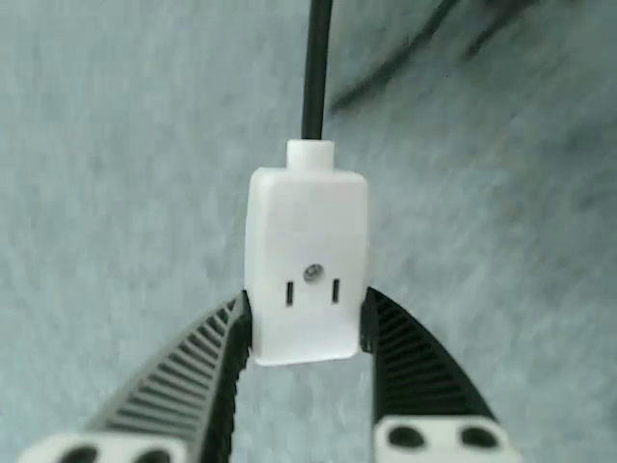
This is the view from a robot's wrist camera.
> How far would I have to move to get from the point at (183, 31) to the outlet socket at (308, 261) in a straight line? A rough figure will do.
around 19 cm
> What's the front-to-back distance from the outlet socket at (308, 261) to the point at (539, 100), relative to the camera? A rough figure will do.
around 8 cm
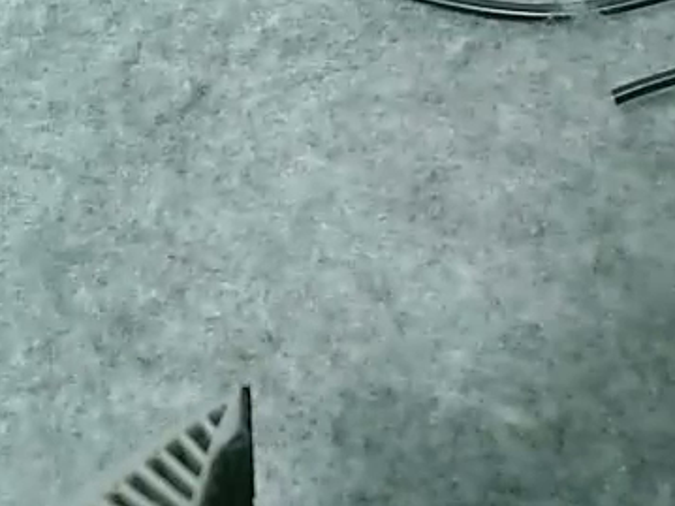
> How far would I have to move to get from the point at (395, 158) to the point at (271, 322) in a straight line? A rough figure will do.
around 5 cm
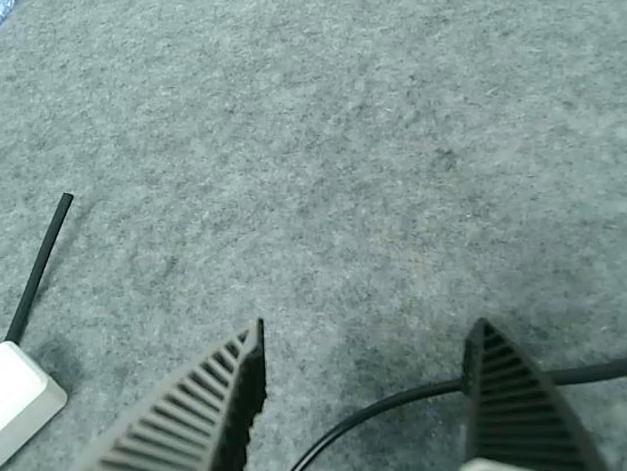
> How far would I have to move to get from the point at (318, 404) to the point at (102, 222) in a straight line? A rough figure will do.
around 14 cm
